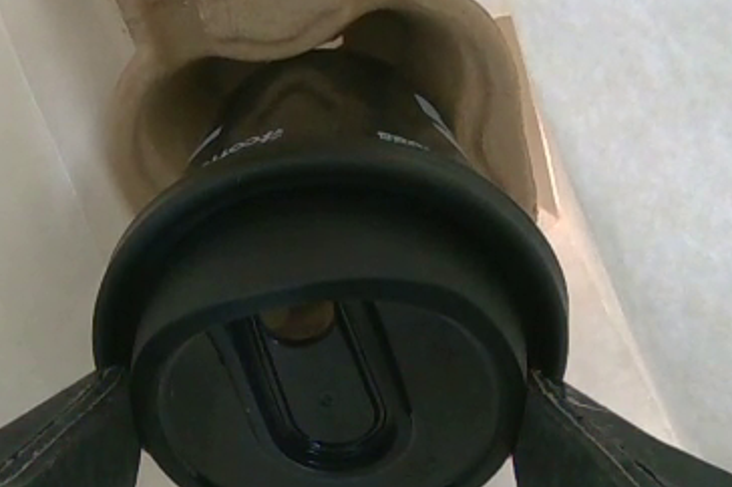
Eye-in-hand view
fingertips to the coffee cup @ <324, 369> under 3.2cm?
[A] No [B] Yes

[B]

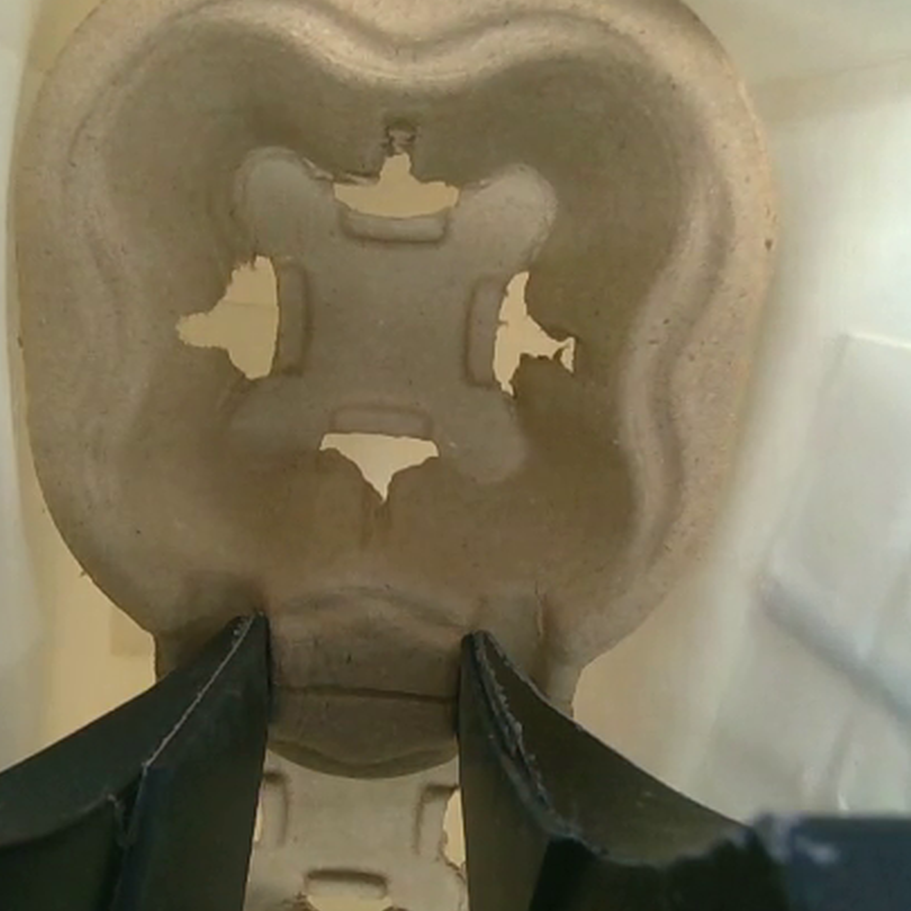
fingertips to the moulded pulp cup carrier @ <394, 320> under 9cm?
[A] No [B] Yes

[B]

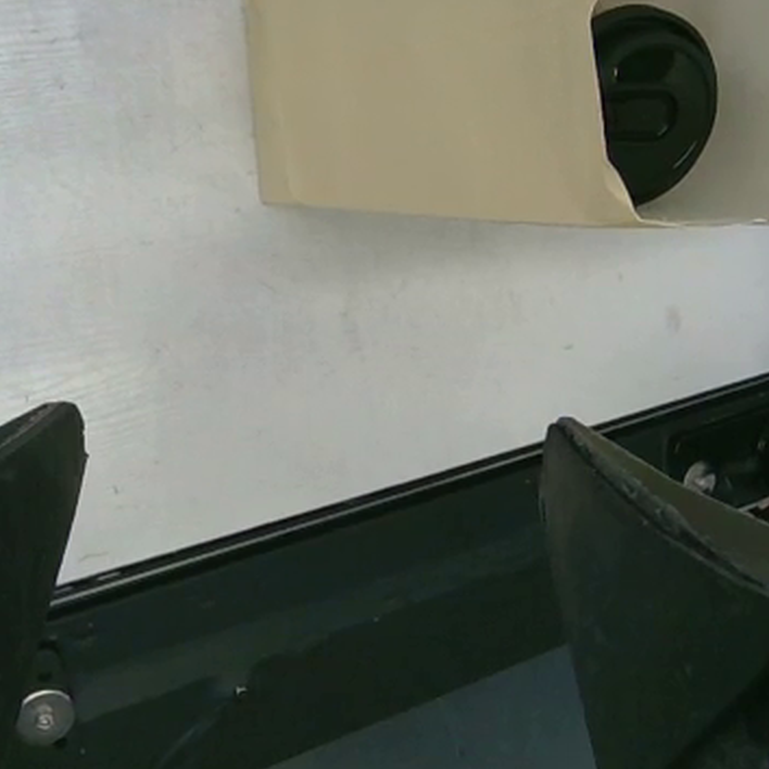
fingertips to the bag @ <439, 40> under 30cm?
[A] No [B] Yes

[B]

